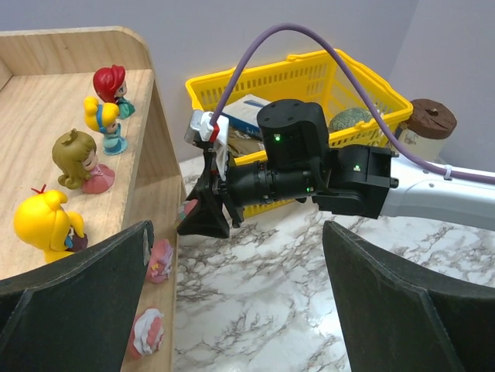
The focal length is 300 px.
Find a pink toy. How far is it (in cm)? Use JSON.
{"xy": [162, 251], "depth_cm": 41.1}
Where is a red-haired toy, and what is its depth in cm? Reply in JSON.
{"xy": [109, 79], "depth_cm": 31.3}
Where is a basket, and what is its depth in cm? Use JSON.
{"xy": [310, 77], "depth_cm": 86.6}
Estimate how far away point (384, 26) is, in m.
0.877
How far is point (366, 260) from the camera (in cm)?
9.3
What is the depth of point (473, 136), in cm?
82.9
